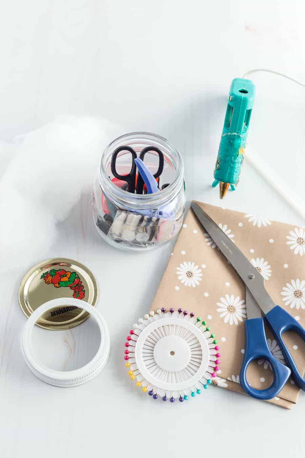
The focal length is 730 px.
Prompt: What's the grasp width for the clear glass jar with sewing supplies at column 139, row 192, in millimetres? Roughly is fine.
Response: ~81 mm

Prompt: Tell me how wide the gold metal jar lid at column 56, row 288 is. (in millimetres) Roughly is fine.
Response: ~68 mm

Prompt: I want to know how far the clear glass jar with sewing supplies at column 139, row 192 is from the white plastic pin holder at column 171, row 355. (in millimetres) Roughly is fine.
Response: ~145 mm

Prompt: Tell me how wide the white plastic pin holder at column 171, row 355 is. (in millimetres) Roughly is fine.
Response: ~80 mm

Prompt: please estimate depth for the white plastic pin holder at column 171, row 355
(in millimetres) Roughly is fine.
Response: ~604 mm

